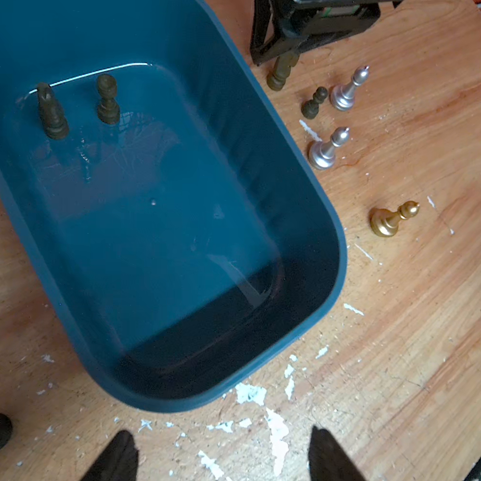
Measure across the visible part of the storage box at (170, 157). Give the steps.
Physical size ≈ 16.3 cm
Endpoints: (18, 235), (272, 105)
Size in the image = √((272 - 18)² + (235 - 105)²) = 285 px
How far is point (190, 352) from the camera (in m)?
0.22
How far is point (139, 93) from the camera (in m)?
0.26
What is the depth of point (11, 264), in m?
0.20
